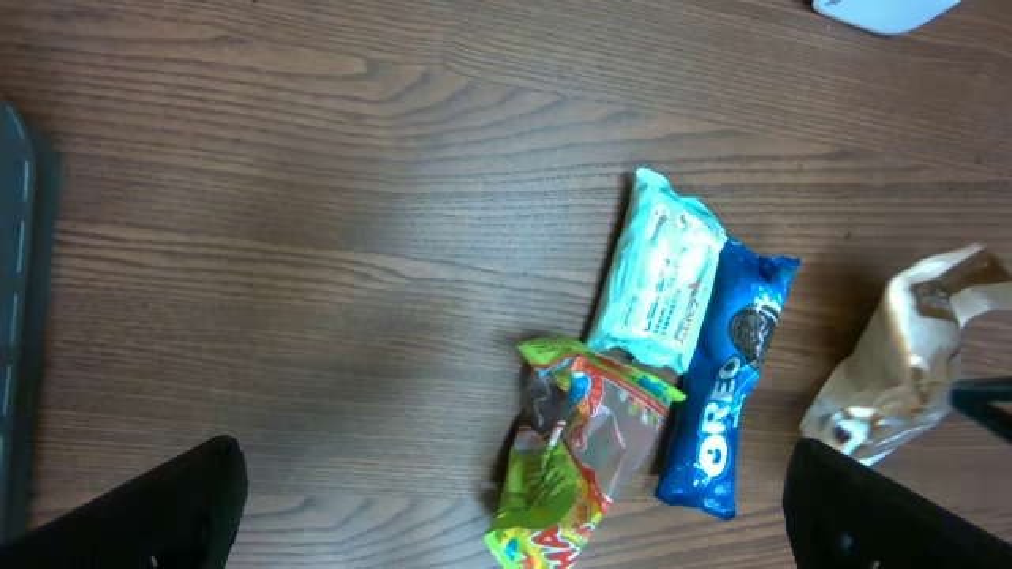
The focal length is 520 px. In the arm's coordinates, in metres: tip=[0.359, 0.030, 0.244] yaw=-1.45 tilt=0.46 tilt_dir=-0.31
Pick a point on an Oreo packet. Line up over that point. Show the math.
Oreo packet: at (753, 278)
Going straight down, the gripper lands at: (428, 321)
Offset right in the picture ≈ 0.213 m
Offset up in the picture ≈ 0.032 m
Picture right, in the arm's axes = (cos(yaw), sin(yaw)) = (cos(-1.45), sin(-1.45)) = (0.121, -0.993)
Picture up, in the arm's axes = (-sin(yaw), cos(yaw)) = (0.993, 0.121)
Move = offset right × picture right + offset up × picture up = 0.213 × (0.121, -0.993) + 0.032 × (0.993, 0.121) = (0.058, -0.208) m
New position = tip + move = (0.359, 0.030) + (0.058, -0.208) = (0.417, -0.178) m
Distance to move = √(0.058² + (-0.208)²) = 0.216 m
Lined up before moving (within 0.02 m)? 0.216 ≥ 0.02, so no
